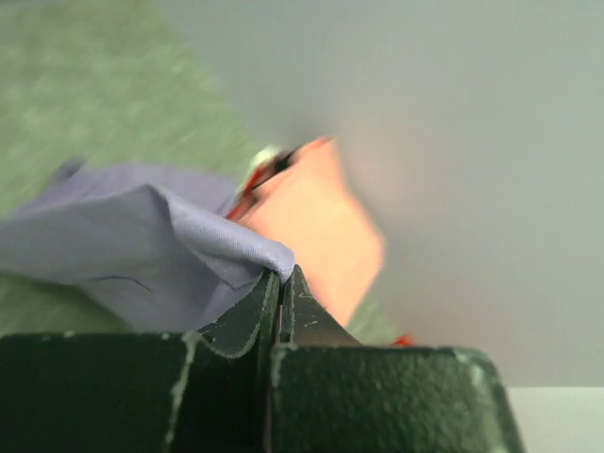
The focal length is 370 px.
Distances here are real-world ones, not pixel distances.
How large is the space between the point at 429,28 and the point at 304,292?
0.501 meters

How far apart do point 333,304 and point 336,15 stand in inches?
16.66

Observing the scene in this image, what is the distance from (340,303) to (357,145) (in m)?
0.266

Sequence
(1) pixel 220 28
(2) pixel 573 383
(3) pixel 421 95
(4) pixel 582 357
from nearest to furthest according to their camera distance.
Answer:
(3) pixel 421 95
(1) pixel 220 28
(4) pixel 582 357
(2) pixel 573 383

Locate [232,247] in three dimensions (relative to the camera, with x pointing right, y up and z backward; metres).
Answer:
(-0.027, -0.008, -0.148)

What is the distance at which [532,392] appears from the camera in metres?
0.849

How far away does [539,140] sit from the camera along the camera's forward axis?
1.711ft

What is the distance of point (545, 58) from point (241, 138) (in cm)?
48.6

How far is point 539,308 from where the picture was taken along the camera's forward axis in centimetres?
70.2

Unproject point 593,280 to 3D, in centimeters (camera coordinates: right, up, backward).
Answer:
(50.1, -8.9, -62.6)

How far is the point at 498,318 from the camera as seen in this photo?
29.69 inches

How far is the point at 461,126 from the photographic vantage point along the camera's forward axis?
1.803 ft

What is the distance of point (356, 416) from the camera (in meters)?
0.030

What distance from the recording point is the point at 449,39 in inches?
19.09

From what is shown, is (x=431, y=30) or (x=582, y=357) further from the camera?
(x=582, y=357)

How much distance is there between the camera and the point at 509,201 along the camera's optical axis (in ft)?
1.948

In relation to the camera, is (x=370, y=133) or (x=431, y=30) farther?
(x=370, y=133)

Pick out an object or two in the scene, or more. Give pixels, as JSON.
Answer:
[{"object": "cloth", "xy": [142, 245]}]
